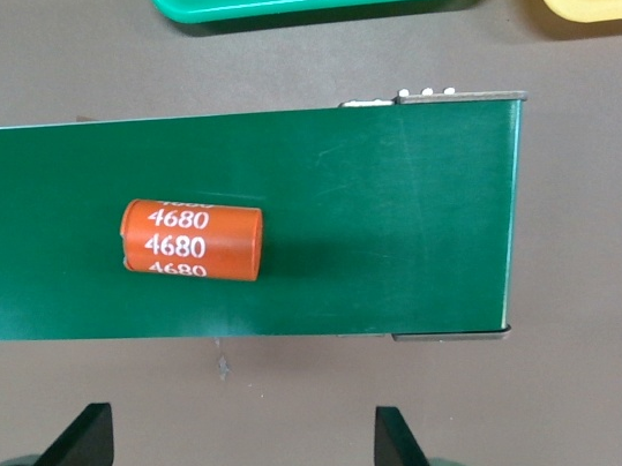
Question: What left-right shift would put the TCP in line with the green tray @ [386, 201]?
Options: 8.1 cm to the right | 8.1 cm to the left
Answer: 8.1 cm to the right

Question: Vertically, in the tool's frame, how far is it from the tool tip's line to the green tray @ [386, 201]?
Options: 8.0 cm down | 8.0 cm up
Answer: 8.0 cm up

Question: How far do I need to slide sideways to line up with the orange cylinder?
Options: 4.9 cm to the right | 4.9 cm to the left
Answer: 4.9 cm to the left

Question: To point my fingers straight at the orange cylinder, up or down in my image?
Options: down | up
Answer: up

Question: Depth to the green tray @ [386, 201], please.
Options: 60.2 cm | 41.5 cm | 28.6 cm | 19.7 cm
Answer: 28.6 cm

